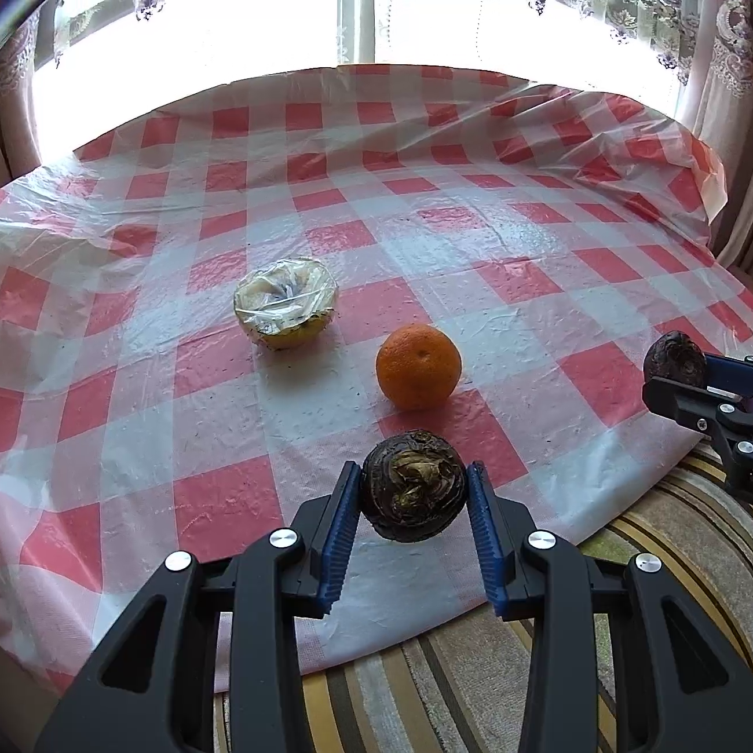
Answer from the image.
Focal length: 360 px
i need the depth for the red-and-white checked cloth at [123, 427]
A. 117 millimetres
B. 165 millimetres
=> B. 165 millimetres
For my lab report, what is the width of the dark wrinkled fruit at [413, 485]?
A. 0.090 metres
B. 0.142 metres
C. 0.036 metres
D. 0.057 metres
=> C. 0.036 metres
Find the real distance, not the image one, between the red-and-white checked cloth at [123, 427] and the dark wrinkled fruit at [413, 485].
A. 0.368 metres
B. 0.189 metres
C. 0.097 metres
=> B. 0.189 metres
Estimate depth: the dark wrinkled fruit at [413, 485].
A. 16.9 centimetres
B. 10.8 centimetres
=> B. 10.8 centimetres
